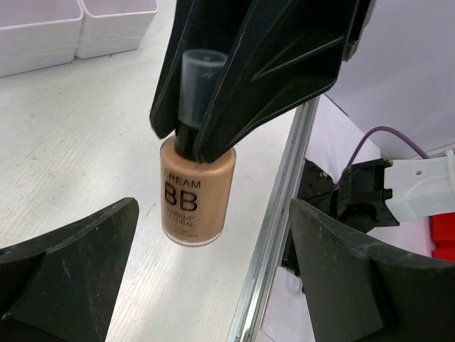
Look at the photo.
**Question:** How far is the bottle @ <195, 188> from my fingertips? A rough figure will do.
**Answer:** 28 mm

